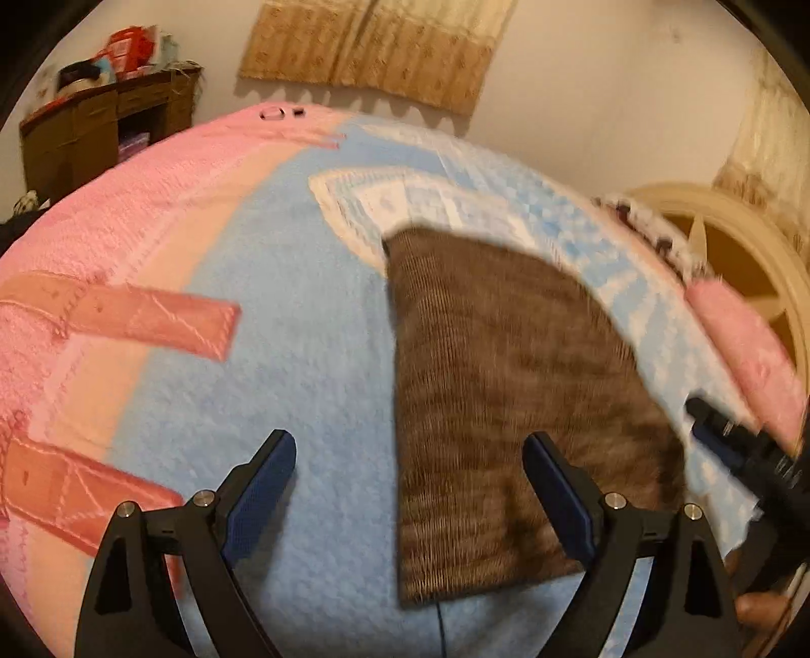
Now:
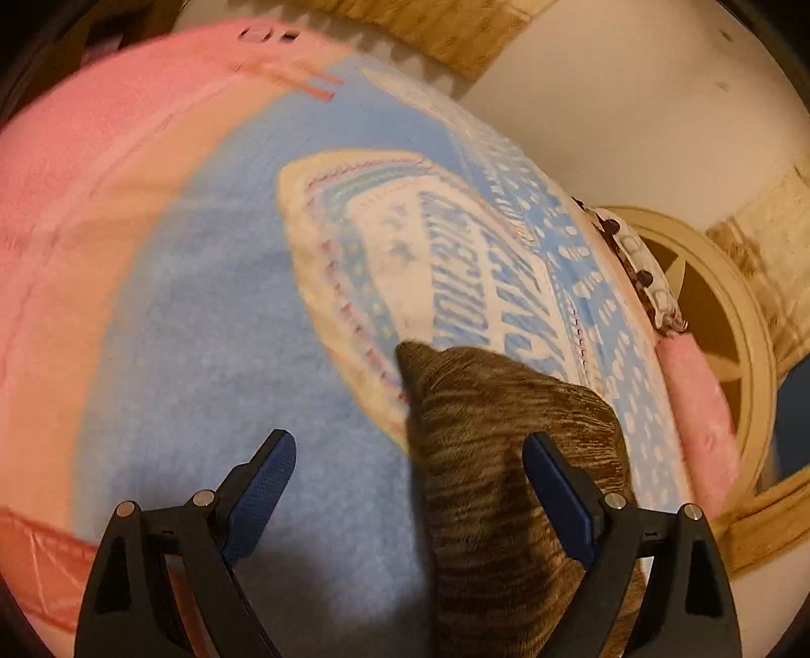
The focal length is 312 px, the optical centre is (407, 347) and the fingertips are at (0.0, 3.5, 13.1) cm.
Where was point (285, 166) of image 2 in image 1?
[312, 177]
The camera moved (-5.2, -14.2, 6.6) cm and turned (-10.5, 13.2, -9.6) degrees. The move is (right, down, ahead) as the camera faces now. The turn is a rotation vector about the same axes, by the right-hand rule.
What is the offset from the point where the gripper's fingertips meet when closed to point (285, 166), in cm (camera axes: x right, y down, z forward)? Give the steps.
In image 1: (312, 177)
Lens distortion: too large to triangulate
Depth: about 17.0 cm
Right of the camera: about -8.1 cm
Down from the camera: about -12.1 cm
Offset = (right, down, depth) - fingertips = (-8.1, -12.1, 17.0) - (0.0, 3.5, 13.1) = (-8.1, -15.6, 3.9) cm
Between the fingers? no
